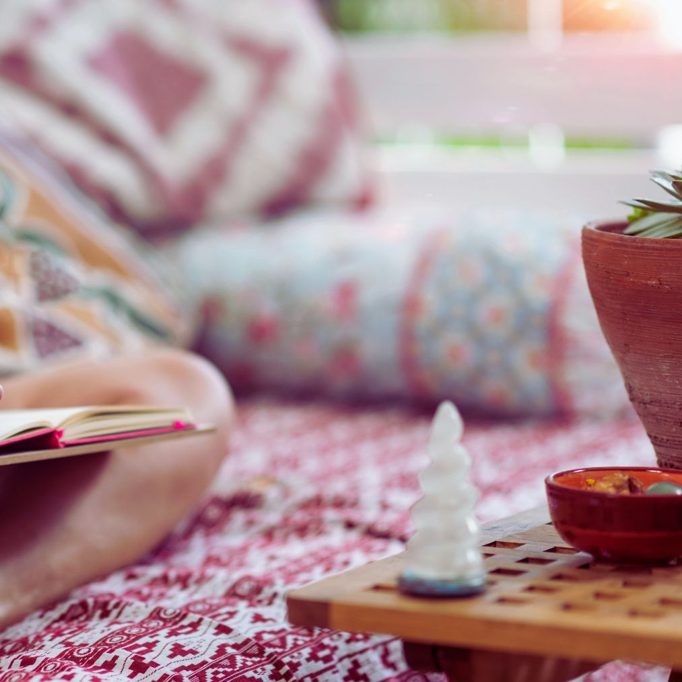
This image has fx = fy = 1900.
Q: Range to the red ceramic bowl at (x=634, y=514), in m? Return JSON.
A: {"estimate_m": 1.33}
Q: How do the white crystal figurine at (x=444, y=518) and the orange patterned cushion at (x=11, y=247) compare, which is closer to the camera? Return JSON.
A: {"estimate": "white crystal figurine"}
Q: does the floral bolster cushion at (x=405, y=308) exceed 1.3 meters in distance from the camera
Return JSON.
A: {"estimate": true}
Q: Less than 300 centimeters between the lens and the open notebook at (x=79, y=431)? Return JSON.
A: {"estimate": true}
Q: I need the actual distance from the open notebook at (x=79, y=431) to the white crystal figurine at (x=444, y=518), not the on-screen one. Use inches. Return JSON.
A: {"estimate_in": 15}
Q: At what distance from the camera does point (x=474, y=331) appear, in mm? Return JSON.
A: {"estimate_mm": 2414}
